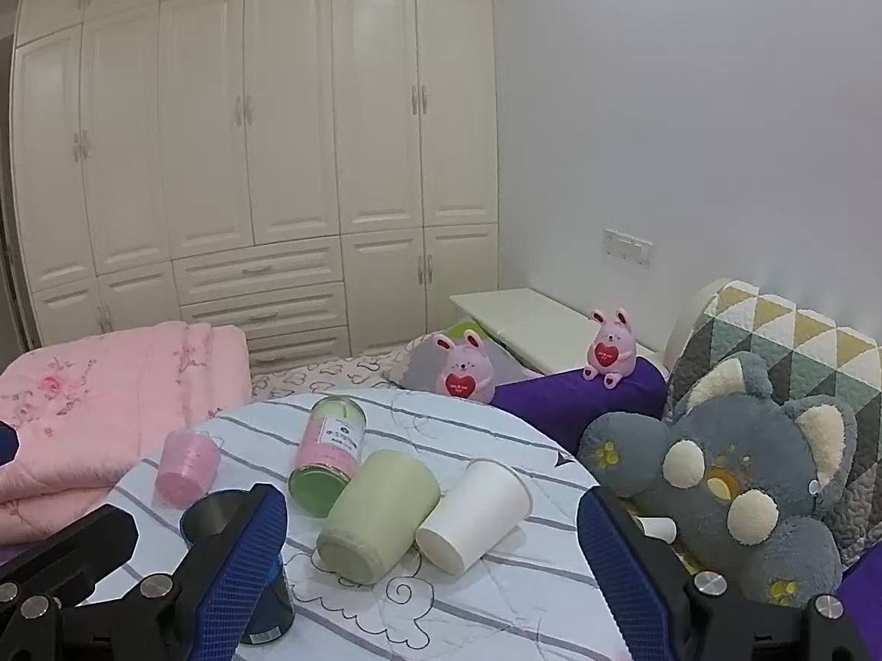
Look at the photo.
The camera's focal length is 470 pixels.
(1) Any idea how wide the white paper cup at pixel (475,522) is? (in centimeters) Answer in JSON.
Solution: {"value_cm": 6.1}
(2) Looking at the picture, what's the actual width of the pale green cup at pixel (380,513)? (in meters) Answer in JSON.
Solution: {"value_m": 0.070}
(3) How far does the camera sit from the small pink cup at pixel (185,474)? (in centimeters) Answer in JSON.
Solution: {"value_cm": 41.9}
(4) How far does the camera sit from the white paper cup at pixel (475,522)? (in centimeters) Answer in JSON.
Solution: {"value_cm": 35.7}
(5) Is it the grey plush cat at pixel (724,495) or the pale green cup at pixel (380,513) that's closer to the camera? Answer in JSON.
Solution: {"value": "pale green cup"}
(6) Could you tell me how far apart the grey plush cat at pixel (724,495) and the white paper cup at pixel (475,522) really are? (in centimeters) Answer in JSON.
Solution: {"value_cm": 57.1}
